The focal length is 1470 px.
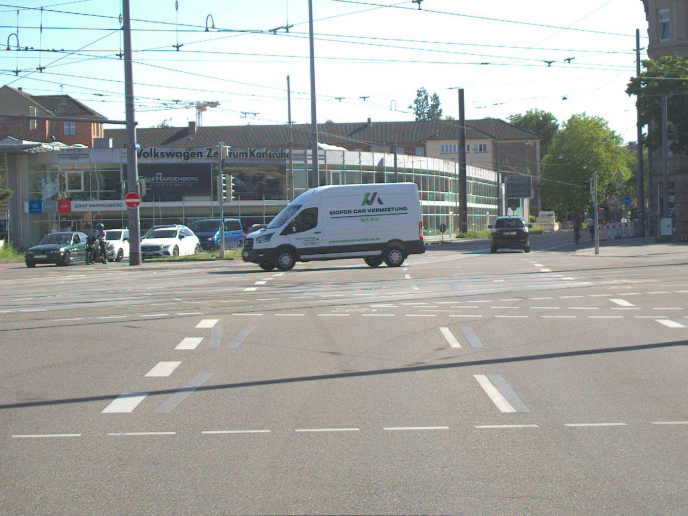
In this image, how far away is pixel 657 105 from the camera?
79783 mm

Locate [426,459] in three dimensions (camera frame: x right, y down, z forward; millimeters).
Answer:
(554, 1336, 9865)

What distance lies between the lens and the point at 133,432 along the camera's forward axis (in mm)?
11184

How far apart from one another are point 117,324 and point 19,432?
10.2 metres

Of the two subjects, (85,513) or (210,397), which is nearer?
(85,513)

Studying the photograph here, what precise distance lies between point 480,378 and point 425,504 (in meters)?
6.81

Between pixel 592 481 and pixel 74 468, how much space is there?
3286mm

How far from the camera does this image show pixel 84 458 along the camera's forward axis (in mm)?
9991

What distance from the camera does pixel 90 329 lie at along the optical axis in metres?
20.9

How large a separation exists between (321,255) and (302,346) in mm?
28500

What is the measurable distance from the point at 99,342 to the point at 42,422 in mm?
7076

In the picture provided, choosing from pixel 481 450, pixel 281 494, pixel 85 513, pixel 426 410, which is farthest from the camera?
pixel 426 410

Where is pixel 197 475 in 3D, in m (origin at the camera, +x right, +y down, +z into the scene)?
(-0.92, 1.36, 9.25)

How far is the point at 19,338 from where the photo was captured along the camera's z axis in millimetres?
19519

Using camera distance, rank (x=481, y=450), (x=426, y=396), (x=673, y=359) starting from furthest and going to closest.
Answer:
(x=673, y=359) → (x=426, y=396) → (x=481, y=450)

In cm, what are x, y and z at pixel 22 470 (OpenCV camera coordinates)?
(-206, 135, 941)

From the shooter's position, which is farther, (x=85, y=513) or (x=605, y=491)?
(x=605, y=491)

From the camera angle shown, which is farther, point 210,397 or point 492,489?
point 210,397

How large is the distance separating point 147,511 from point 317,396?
5.44 m

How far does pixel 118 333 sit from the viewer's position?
19991 mm

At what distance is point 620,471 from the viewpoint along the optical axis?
9.44 meters

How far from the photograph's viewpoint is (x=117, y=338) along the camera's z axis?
63.8 ft

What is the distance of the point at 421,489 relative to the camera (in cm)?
879
